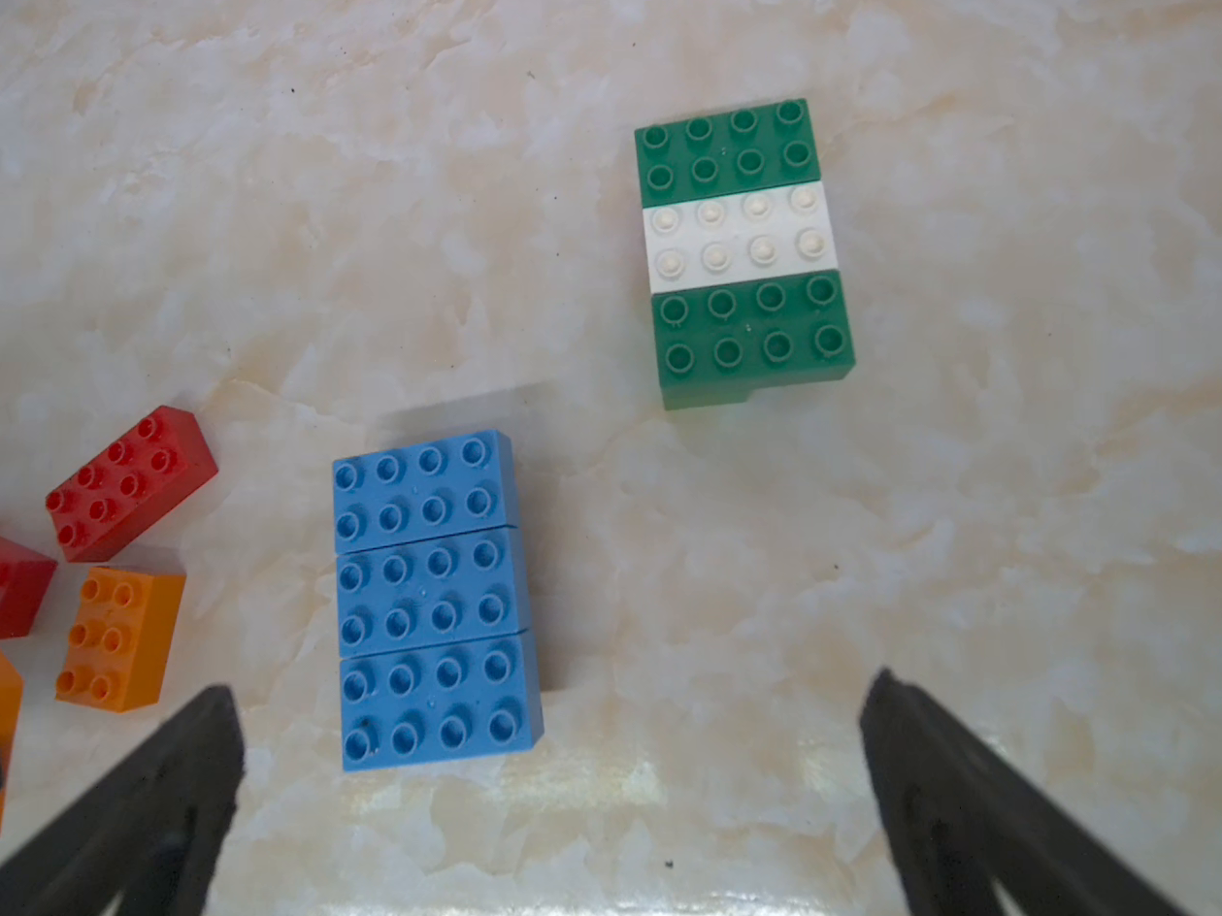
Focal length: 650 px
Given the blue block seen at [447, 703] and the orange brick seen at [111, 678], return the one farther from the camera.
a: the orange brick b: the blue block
a
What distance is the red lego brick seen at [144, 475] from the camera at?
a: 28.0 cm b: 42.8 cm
a
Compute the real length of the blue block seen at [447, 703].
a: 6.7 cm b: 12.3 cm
a
